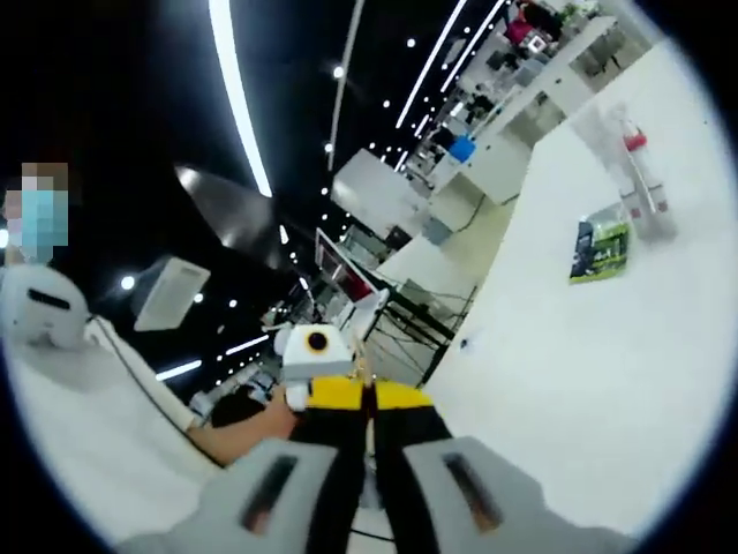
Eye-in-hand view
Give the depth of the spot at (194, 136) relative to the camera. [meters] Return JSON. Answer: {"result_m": 1.49}
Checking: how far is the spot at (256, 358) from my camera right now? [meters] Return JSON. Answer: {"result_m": 5.16}
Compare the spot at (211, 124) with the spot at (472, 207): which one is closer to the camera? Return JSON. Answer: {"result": "spot at (211, 124)"}
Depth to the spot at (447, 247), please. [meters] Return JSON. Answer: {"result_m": 3.76}
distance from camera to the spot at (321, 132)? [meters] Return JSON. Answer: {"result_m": 3.29}
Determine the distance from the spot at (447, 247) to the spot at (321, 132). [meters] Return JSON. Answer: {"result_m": 2.76}
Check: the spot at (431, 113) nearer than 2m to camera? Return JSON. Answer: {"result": false}
